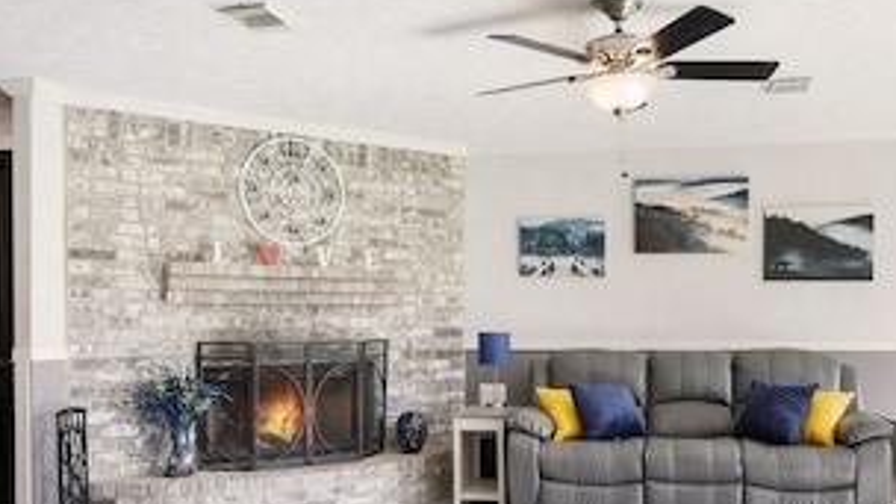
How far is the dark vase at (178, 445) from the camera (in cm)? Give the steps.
Endpoints: (180, 421), (180, 478)
Physical size: about 34.0 cm
Size in pixels = 478 - 421 = 57 px
Focal length: about 900 px
Depth = focal length * physical size / size in pixels = 900 * 34.0 / 57 = 536.8 cm
